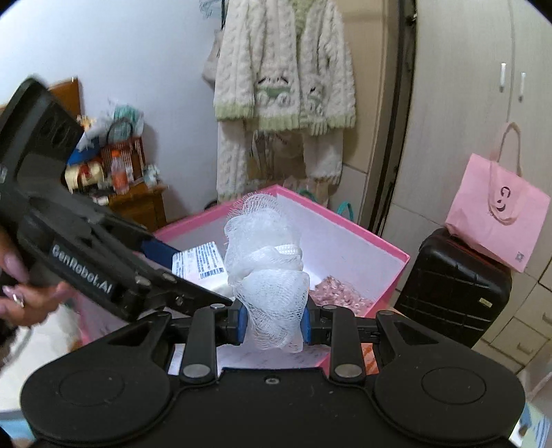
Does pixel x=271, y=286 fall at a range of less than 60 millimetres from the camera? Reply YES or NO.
NO
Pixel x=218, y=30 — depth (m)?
0.971 metres
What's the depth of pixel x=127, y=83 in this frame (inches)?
36.4 inches
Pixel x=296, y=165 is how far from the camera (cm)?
131.0 centimetres
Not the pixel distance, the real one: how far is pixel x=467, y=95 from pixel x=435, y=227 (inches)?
19.4 inches
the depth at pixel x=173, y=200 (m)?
1.424 metres
